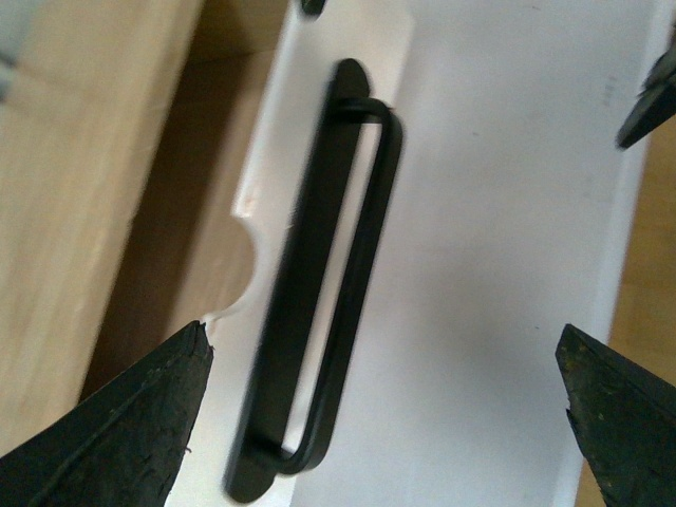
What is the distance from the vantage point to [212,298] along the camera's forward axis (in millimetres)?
305

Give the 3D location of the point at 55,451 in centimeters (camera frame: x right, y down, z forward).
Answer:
(-4.1, 2.8, 6.1)

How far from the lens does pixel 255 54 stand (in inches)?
13.86

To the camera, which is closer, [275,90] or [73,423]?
[73,423]

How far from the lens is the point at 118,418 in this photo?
6.7 centimetres

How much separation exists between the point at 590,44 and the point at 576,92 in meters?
0.036

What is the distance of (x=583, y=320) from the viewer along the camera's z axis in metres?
0.266

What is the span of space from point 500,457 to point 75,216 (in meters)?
0.294

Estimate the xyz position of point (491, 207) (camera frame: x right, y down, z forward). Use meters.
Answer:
(0.116, -0.039, 0.318)

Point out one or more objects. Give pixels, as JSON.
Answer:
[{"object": "half-round notch", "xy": [247, 259]}]

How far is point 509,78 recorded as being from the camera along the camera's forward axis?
0.331m

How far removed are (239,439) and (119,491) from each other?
0.396 ft

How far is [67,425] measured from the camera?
6.6 cm

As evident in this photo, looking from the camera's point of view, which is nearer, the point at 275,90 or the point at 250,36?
the point at 275,90

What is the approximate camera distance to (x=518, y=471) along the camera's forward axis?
26.7 cm

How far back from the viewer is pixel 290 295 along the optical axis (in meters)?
0.189

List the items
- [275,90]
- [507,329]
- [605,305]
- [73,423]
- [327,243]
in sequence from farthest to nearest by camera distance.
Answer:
[507,329] > [605,305] > [327,243] > [275,90] > [73,423]

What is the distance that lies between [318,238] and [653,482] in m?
0.148
